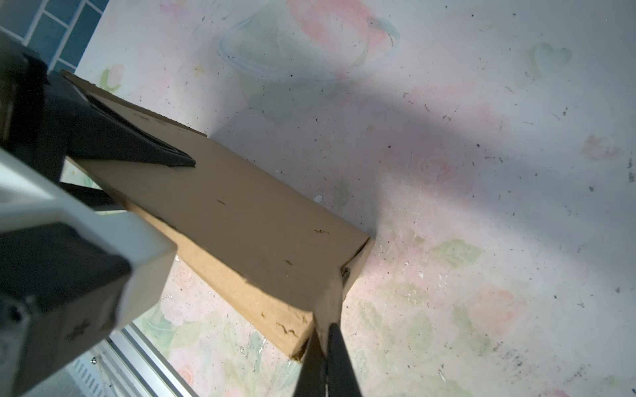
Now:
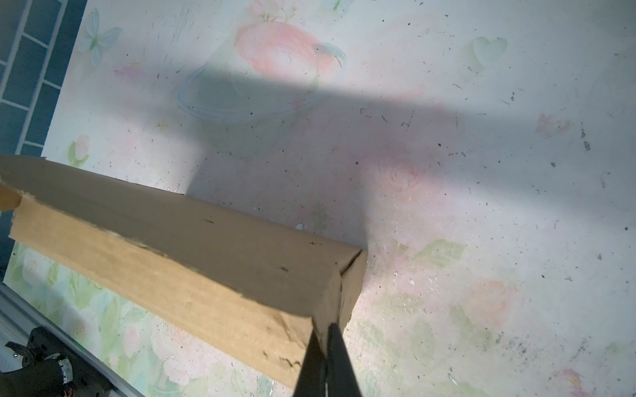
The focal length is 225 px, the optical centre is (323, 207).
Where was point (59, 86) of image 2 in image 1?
[100, 11]
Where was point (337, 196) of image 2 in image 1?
[363, 175]
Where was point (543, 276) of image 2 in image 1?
[555, 296]
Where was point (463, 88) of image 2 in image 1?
[515, 93]
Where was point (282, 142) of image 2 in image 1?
[317, 110]
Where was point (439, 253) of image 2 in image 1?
[454, 253]
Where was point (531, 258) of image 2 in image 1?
[547, 277]
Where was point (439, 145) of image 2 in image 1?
[478, 146]
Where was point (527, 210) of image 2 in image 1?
[553, 228]
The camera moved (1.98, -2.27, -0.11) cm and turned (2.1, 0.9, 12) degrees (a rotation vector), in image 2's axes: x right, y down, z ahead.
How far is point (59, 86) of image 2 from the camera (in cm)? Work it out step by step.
In image 1: (100, 11)
Lens distortion: small, but non-square pixels can throw off triangulation
Estimated depth ≈ 46.9 cm
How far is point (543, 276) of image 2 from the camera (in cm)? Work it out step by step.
In image 1: (555, 296)
Lens distortion: small
With the camera's turn undone = (555, 296) rotated by (-2.1, -0.9, -12) degrees = (564, 254)
Disparity in y = 254 - 276 = -22 px
Pixels from centre = 254 - 207 = 47 px
Depth = (focal length · move down - pixels from centre · move ahead) / disparity = (225 · (-2.27) - 47 · (-0.11)) / (-22) = (-510.75 - (-5.17)) / (-22) = -505.58 / (-22) = 23.0 cm
